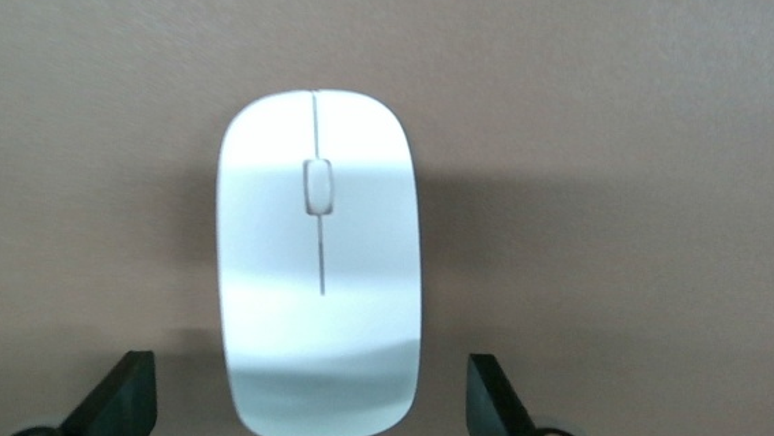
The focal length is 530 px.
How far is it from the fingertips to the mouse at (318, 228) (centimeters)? about 4.8cm
